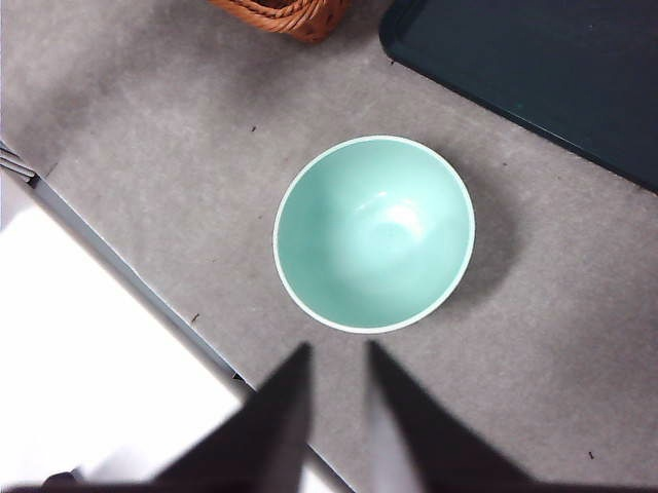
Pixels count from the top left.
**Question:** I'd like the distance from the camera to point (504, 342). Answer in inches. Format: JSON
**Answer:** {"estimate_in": 11.3}

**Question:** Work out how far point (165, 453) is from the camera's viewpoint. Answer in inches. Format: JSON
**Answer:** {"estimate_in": 13.2}

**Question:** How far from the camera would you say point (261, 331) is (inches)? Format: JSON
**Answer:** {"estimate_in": 13.4}

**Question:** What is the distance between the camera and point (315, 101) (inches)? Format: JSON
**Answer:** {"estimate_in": 14.7}

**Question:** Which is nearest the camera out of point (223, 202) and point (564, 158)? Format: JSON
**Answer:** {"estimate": "point (564, 158)"}

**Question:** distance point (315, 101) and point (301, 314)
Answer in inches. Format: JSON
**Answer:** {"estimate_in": 6.8}

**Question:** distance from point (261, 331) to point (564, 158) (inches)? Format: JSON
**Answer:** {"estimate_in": 9.4}

